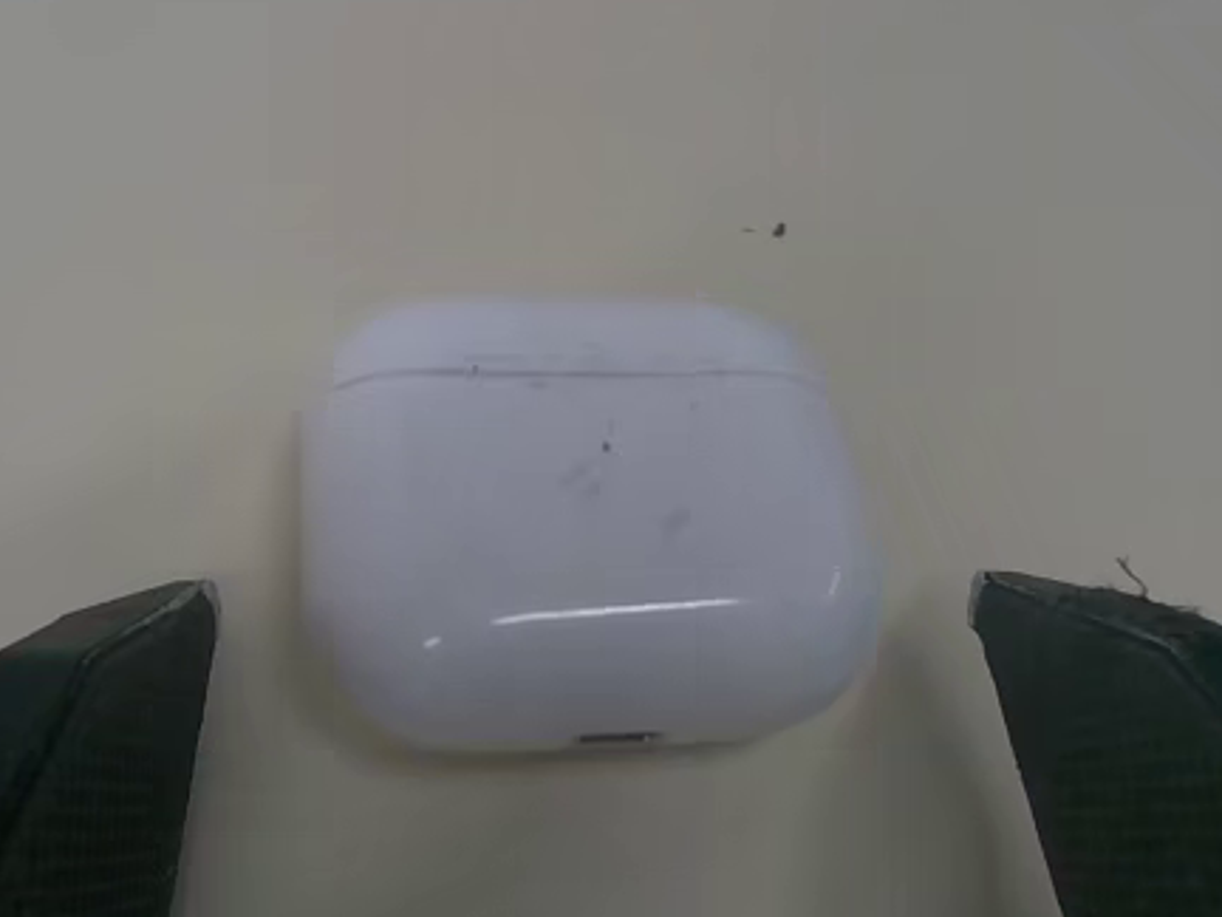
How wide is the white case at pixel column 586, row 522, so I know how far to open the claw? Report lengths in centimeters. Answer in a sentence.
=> The true width of the white case at pixel column 586, row 522 is 4.8cm.
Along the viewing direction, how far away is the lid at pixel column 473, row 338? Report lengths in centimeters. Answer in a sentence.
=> The estimated depth of the lid at pixel column 473, row 338 from the camera is 9.9cm.
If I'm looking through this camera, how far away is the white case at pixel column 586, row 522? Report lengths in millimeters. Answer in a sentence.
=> The white case at pixel column 586, row 522 has a depth from the camera of 90mm.
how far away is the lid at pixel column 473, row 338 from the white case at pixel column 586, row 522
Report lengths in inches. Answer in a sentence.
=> The Euclidean distance from the white case at pixel column 586, row 522 to the lid at pixel column 473, row 338 measures 0.8in.
